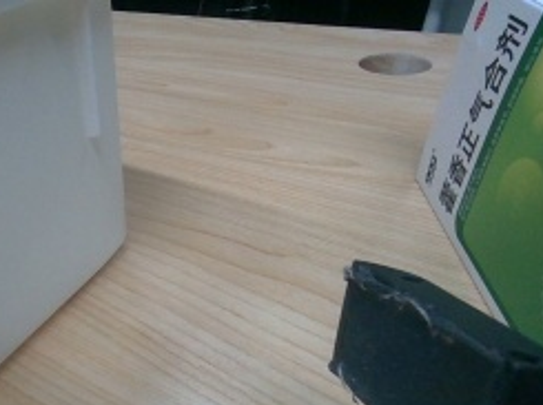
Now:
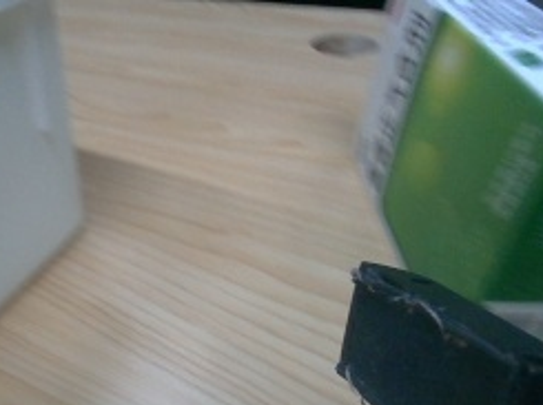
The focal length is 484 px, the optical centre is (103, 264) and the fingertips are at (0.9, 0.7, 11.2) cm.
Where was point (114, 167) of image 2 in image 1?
[156, 183]
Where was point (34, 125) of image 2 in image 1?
[82, 129]
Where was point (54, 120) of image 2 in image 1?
[104, 125]
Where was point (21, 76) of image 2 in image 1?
[72, 75]
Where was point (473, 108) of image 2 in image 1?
out of view
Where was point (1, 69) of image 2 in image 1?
[50, 67]
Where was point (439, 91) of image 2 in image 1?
out of view
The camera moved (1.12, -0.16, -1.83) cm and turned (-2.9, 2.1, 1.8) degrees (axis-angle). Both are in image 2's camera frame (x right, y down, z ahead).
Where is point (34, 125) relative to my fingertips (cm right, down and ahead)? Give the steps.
In image 1: (82, 129)
Lens distortion: small
Corrected for the turn = (82, 129) rotated by (2.9, -2.1, -1.8) degrees = (59, 103)
Shift in x = 59 − 34 = 25 px
Pixels from centre = 59 − 103 = -44 px
Depth = (focal length × move right − pixels from centre × move ahead) ÷ shift = (484 × 1.12 − (-44) × (-1.83)) ÷ 25 = (542.08 − 80.52) ÷ 25 = 461.56 ÷ 25 = 18.5 cm
Right of the camera = (x − centre x) × depth ÷ focal length = (34 − 103) × 18.5 ÷ 484 = -2.6 cm
Down from the camera = (y − centre y) × depth ÷ focal length = (125 − 264) × 18.5 ÷ 484 = -5.3 cm
Offset = (right, down, depth) − fingertips = (-2.6, -5.3, 18.5) − (0.9, 0.7, 11.2) = (-3.5, -6.0, 7.3) cm
Would the fingertips close on that exact spot? no
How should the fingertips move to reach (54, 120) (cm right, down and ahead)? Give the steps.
In image 1: (104, 125)
Lens distortion: small
Corrected for the turn = (104, 125) rotated by (2.9, -2.1, -1.8) degrees = (81, 98)
Shift in x = 81 − 54 = 27 px
Pixels from centre = 81 − 103 = -22 px
Depth = (focal length × move right − pixels from centre × move ahead) ÷ shift = (484 × 1.12 − (-22) × (-1.83)) ÷ 27 = (542.08 − 40.26) ÷ 27 = 501.82 ÷ 27 = 18.6 cm
Right of the camera = (x − centre x) × depth ÷ focal length = (54 − 103) × 18.6 ÷ 484 = -1.9 cm
Down from the camera = (y − centre y) × depth ÷ focal length = (120 − 264) × 18.6 ÷ 484 = -5.5 cm
Offset = (right, down, depth) − fingertips = (-1.9, -5.5, 18.6) − (0.9, 0.7, 11.2) = (-2.8, -6.2, 7.4) cm
Would the fingertips close on that exact spot? no
